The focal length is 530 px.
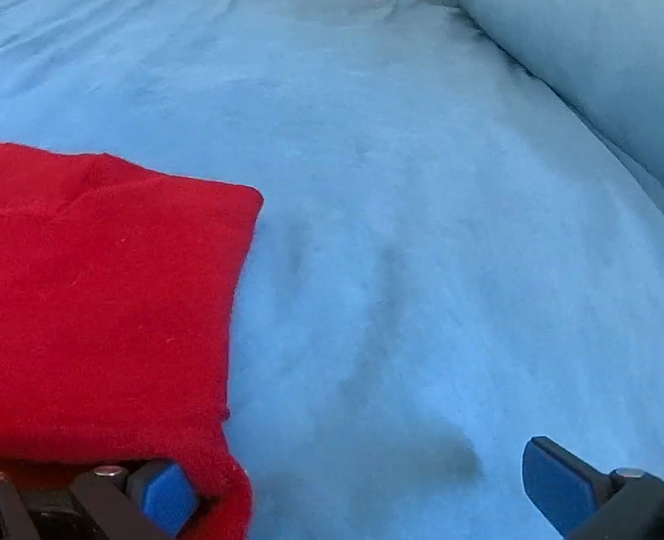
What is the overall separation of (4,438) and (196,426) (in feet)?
0.162

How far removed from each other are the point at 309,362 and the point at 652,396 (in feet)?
0.436

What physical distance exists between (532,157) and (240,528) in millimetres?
324

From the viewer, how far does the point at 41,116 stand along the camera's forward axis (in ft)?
0.997

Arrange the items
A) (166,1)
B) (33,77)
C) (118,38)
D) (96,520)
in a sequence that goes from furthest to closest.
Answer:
(166,1)
(118,38)
(33,77)
(96,520)

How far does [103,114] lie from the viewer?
1.026 ft

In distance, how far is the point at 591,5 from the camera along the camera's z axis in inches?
18.30

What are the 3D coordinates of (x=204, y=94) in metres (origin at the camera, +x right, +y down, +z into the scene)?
(-0.093, -0.128, 0.364)

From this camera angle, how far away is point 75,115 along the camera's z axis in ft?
1.017

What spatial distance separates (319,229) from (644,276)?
171mm

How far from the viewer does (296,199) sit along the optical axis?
9.98 inches

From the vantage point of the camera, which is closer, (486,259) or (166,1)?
(486,259)

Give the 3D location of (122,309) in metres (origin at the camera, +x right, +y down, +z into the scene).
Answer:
(-0.062, 0.010, 0.148)

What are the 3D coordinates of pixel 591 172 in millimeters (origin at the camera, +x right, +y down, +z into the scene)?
(187, -75, 352)

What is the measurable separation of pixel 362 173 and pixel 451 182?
0.052 m

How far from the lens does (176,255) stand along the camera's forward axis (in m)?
0.169

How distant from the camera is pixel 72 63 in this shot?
0.408 metres

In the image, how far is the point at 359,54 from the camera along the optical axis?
535 mm

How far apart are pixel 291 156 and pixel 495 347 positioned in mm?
163

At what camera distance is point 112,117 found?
1.021ft

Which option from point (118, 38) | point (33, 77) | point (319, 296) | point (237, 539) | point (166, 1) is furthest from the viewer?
point (166, 1)

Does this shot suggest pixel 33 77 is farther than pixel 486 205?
Yes
